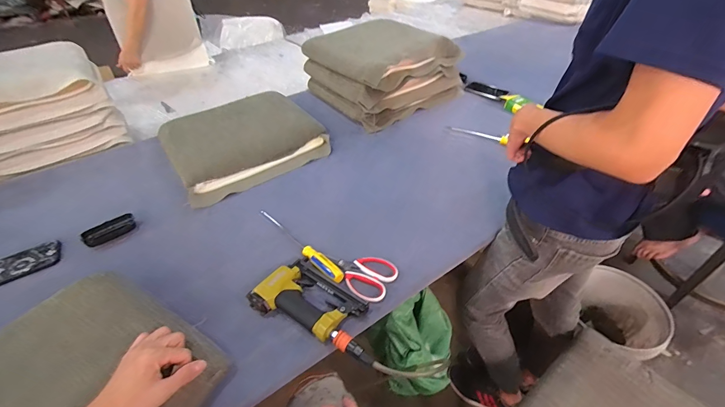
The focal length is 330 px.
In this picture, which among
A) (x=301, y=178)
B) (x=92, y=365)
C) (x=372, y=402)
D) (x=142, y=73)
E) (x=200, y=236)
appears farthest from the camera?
(x=142, y=73)

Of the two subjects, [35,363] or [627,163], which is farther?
[35,363]

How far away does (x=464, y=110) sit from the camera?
1192mm

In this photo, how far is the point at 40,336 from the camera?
0.594 m

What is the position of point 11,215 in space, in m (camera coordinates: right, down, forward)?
(-1.057, 0.037, 1.001)

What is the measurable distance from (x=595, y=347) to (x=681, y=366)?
72.2cm

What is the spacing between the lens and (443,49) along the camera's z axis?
1229mm

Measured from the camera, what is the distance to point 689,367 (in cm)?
120.8

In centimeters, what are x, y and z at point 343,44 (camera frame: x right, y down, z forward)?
(-6.6, -55.8, 116.4)

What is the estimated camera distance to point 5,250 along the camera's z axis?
900mm

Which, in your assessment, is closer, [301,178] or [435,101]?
[301,178]

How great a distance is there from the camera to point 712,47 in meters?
0.315

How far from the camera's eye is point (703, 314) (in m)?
1.294

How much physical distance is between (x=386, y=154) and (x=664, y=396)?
883 millimetres

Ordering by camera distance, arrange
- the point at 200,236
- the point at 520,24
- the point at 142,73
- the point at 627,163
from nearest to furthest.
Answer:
1. the point at 627,163
2. the point at 200,236
3. the point at 520,24
4. the point at 142,73

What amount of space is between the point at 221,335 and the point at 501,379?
3.310 feet

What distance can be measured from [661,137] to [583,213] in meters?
0.230

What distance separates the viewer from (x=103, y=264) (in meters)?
0.806

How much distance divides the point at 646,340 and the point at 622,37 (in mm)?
1180

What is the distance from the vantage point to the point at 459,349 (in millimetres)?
1291

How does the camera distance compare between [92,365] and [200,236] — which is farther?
[200,236]

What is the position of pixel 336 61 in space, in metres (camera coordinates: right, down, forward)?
(-0.092, -0.496, 1.159)

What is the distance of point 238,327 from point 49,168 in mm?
1163
